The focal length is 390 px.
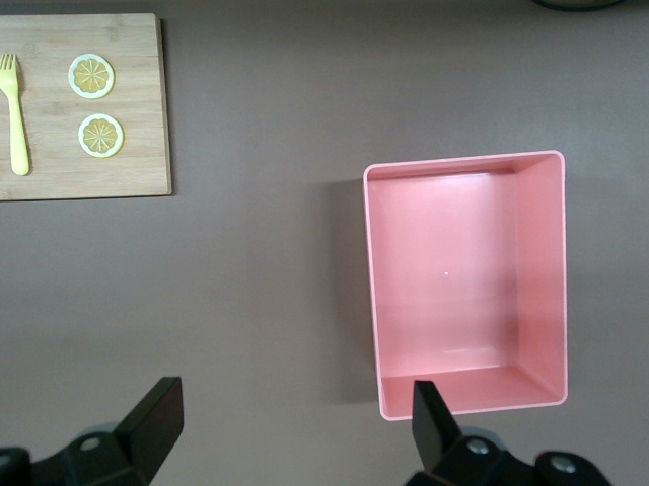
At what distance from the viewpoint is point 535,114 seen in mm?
560

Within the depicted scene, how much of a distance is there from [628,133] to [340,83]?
42.5 centimetres

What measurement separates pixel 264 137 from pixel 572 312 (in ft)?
1.73

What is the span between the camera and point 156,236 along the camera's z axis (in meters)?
0.56

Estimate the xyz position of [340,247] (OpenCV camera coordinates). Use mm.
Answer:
(19, 4, 572)

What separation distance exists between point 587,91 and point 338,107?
0.36 metres

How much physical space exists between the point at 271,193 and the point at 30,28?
386 millimetres

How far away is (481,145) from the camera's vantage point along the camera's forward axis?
0.56 meters

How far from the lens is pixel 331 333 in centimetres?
58.4

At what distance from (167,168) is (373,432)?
1.632 ft

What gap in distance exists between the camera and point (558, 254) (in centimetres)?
49.6

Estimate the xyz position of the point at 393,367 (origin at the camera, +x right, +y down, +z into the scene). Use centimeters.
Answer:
(10.1, 18.5, 59.1)

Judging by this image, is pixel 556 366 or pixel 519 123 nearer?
pixel 556 366

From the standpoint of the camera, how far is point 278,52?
543 millimetres

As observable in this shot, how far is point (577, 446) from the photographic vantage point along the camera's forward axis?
2.006 ft

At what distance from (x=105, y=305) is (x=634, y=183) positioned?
31.39 inches

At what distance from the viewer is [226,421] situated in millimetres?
594

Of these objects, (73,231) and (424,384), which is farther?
(73,231)

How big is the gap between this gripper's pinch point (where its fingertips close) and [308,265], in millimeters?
411

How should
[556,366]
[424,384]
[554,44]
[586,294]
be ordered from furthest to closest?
[586,294] → [554,44] → [556,366] → [424,384]

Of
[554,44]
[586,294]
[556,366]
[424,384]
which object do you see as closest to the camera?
[424,384]

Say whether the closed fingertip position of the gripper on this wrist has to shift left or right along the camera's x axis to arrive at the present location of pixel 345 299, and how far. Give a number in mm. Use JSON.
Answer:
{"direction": "right", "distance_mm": 38}

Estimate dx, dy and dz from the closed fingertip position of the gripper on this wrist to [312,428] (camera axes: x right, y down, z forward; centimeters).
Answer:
(-1.1, 22.3, 43.5)

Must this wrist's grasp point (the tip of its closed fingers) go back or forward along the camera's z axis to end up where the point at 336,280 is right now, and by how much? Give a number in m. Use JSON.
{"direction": "forward", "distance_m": 0.413}

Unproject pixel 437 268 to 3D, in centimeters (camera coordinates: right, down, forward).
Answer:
(16.3, 3.6, 57.8)

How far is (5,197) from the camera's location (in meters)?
0.54
